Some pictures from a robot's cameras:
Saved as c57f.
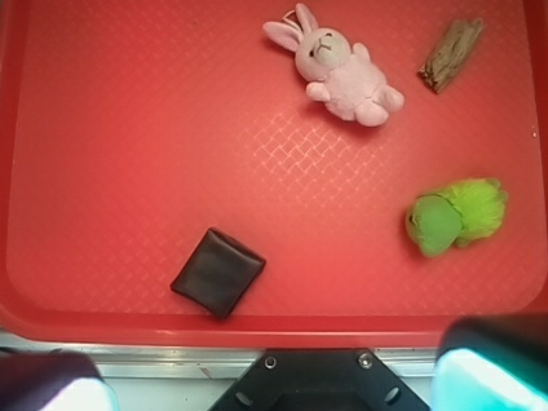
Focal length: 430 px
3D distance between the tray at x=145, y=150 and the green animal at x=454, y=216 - 21.2 centimetres
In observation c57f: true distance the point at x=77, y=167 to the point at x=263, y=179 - 13.1 centimetres
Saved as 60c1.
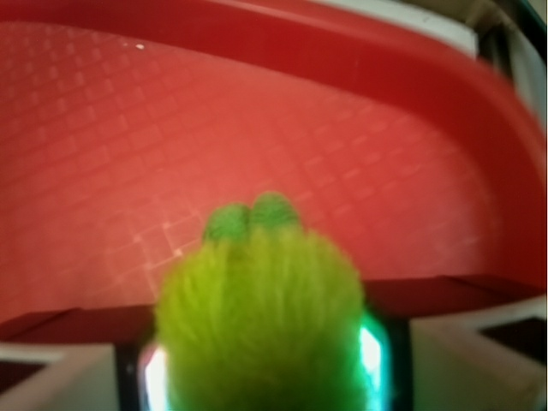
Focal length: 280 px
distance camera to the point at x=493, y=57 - 11.2 centimetres
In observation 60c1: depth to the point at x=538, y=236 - 7.6 centimetres
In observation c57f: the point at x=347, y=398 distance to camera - 25.3 centimetres
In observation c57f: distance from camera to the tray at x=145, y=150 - 30.0 centimetres
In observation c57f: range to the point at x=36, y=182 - 29.7 centimetres
